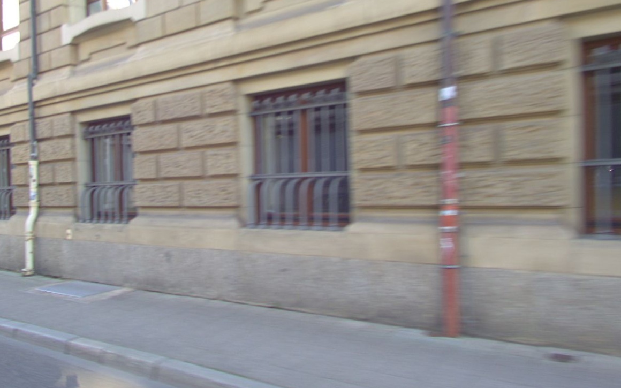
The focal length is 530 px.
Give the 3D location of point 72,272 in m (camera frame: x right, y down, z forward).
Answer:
(-3.89, 1.25, 8.25)

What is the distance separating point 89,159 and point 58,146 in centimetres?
57

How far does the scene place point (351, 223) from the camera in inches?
242

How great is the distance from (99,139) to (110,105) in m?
1.04

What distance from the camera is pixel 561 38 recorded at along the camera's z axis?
15.8 ft

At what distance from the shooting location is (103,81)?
7.76 meters

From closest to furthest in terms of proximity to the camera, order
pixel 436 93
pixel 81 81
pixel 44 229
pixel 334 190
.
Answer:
1. pixel 436 93
2. pixel 334 190
3. pixel 81 81
4. pixel 44 229

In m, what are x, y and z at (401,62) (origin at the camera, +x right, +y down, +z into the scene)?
(0.87, -1.26, 5.49)

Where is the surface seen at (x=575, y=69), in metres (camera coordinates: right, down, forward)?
(2.15, -1.00, 4.85)

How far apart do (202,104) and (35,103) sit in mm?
3930

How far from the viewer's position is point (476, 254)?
5.09m

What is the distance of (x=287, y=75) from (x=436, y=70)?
5.71ft

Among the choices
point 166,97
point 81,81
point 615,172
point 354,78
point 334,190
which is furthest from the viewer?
point 81,81

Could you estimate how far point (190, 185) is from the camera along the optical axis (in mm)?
6957

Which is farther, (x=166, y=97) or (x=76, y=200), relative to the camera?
(x=76, y=200)

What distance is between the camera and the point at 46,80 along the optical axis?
8636 mm

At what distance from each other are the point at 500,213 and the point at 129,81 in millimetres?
5238

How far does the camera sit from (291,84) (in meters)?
6.29

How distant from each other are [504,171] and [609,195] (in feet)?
2.55

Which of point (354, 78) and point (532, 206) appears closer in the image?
point (532, 206)

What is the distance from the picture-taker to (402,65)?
5505 millimetres

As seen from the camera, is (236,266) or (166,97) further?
(166,97)

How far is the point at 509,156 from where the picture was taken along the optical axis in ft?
16.6
